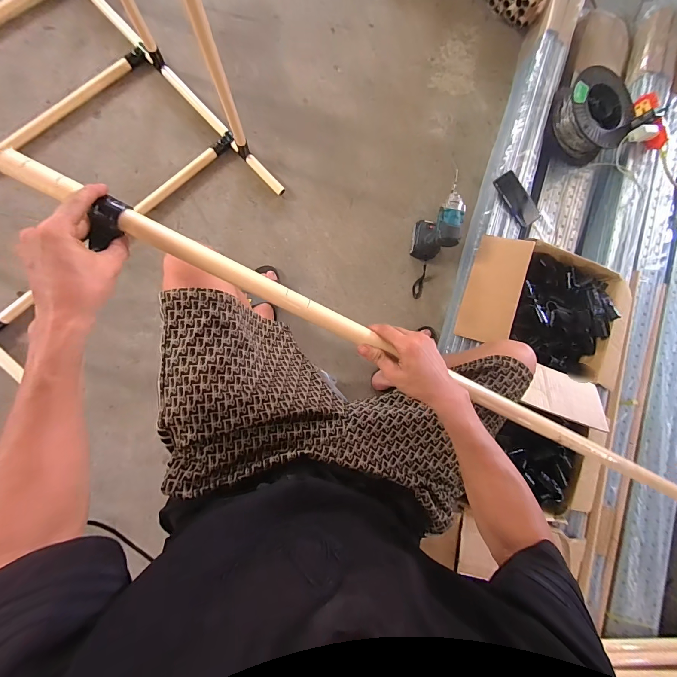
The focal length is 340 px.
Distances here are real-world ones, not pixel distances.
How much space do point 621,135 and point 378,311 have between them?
896 mm

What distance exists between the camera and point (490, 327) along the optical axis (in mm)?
866

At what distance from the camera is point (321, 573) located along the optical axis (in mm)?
317

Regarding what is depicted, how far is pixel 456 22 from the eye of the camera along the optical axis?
3.560 feet

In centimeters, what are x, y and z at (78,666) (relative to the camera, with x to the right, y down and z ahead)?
(-14.5, 18.4, 20.5)

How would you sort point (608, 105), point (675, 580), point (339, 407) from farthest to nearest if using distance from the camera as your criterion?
point (675, 580) → point (608, 105) → point (339, 407)

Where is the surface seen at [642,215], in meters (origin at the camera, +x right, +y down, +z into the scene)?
(0.965, -0.390, 1.000)

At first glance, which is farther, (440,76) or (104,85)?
(440,76)

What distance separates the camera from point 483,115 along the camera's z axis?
3.574 feet

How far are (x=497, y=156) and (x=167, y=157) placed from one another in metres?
1.013

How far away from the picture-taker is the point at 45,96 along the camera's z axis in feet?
3.205

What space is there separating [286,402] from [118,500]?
28.56 inches

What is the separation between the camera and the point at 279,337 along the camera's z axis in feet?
2.040

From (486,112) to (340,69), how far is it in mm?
509

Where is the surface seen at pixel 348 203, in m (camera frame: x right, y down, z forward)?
(0.034, -0.430, 1.053)

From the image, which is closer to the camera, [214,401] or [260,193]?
[214,401]

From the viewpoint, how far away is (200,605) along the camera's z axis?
0.267 metres

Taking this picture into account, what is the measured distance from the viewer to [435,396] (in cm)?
43.6

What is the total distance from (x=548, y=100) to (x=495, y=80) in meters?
0.321

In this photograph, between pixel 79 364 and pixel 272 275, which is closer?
pixel 79 364

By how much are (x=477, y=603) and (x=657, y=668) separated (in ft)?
4.242

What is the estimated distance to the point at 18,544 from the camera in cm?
31.5

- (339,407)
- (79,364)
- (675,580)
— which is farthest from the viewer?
(675,580)
